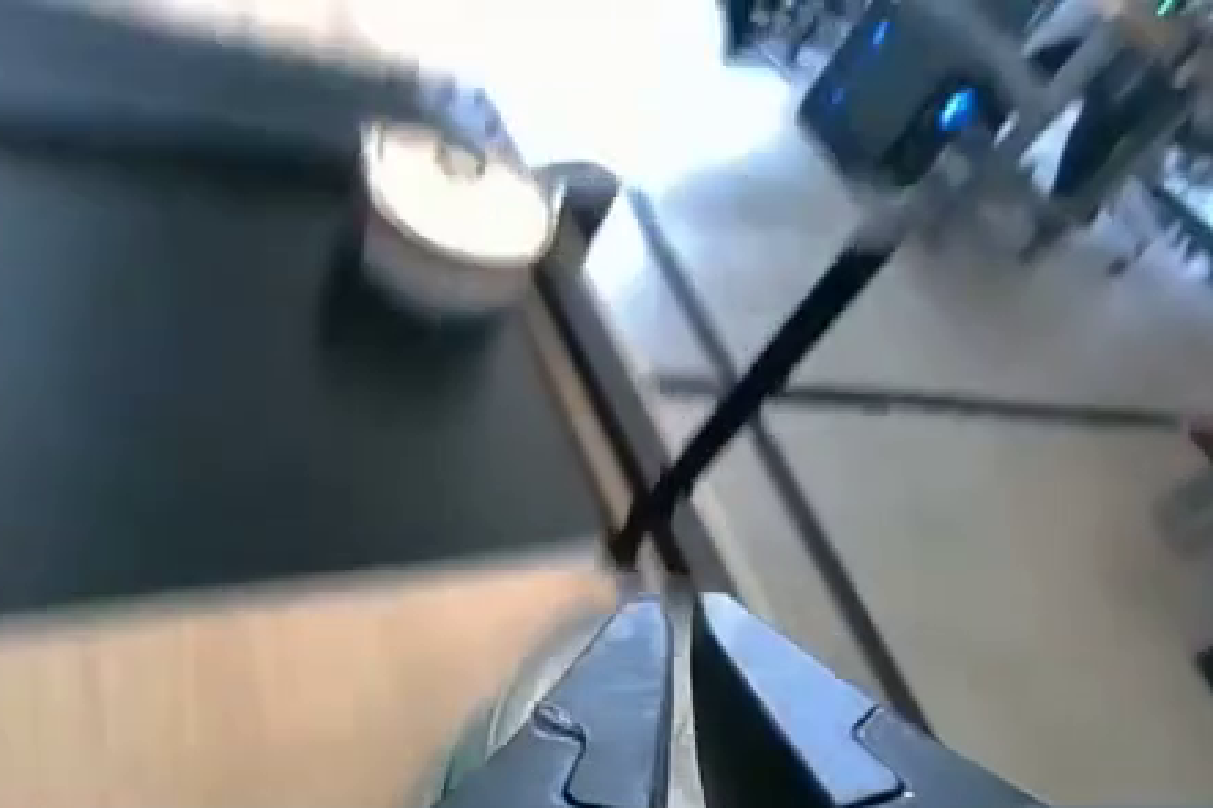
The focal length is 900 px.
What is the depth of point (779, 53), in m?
3.37
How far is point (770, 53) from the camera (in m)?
3.32
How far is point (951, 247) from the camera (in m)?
2.92
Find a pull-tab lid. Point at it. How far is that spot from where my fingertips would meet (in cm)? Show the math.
Where the fingertips would meet: at (698, 640), depth ≈ 10.9 cm
Pull-tab lid: at (455, 193), depth ≈ 37.1 cm
Ahead = object depth - fingertip depth = 37.1 - 10.9 = 26.2 cm
Right of the fingertips ≈ -7.5 cm
Down from the fingertips ≈ -14.1 cm
Distance = √(ahead² + right² + down²) = √(26.2² + (-7.5)² + (-14.1)²) = 30.7 cm
